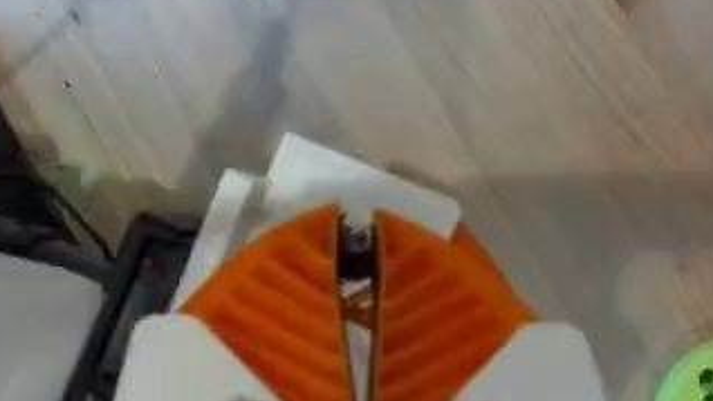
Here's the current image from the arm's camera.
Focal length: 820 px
Query: How distant is point (x=106, y=25) from point (x=279, y=184) in cm? Number only.
Result: 24.1
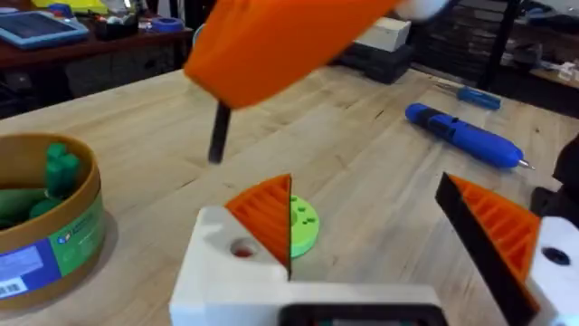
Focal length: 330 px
Query: How distant is point (x=335, y=150) from point (x=35, y=252) in cm? Number only.
Result: 39.8
